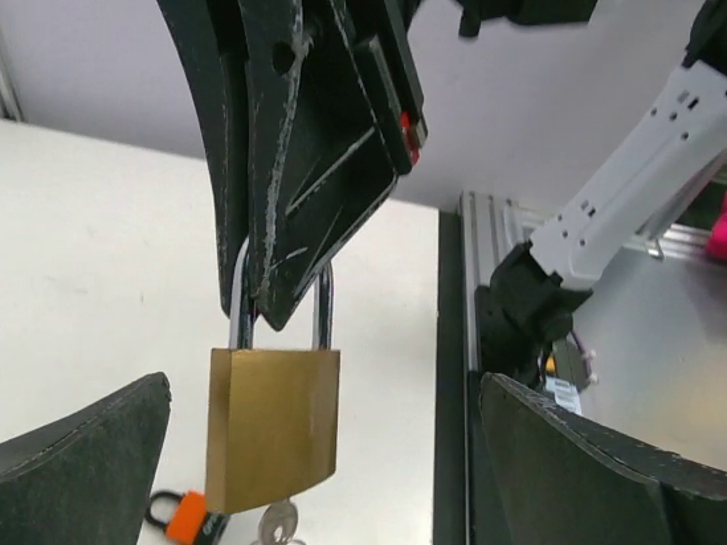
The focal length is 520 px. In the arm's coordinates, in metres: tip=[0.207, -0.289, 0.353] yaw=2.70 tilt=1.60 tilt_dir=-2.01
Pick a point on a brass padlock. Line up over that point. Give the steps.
Brass padlock: at (272, 397)
Spot straight below the gripper: (307, 452)
Gap right in the picture ≈ -0.014 m
Gap up in the picture ≈ 0.008 m
Picture right, in the arm's axes = (cos(yaw), sin(yaw)) = (cos(2.70), sin(2.70)) = (-0.904, 0.427)
Picture up, in the arm's axes = (-sin(yaw), cos(yaw)) = (-0.427, -0.904)
Move = gap right * picture right + gap up * picture up = -0.014 * (-0.904, 0.427) + 0.008 * (-0.427, -0.904) = (0.009, -0.013) m
New position = tip + move = (0.207, -0.289) + (0.009, -0.013) = (0.216, -0.302) m
Distance to move = sqrt(0.009^2 + (-0.013)^2) = 0.016 m
Lined up already (within 0.02 m)? 0.016 < 0.02, so yes
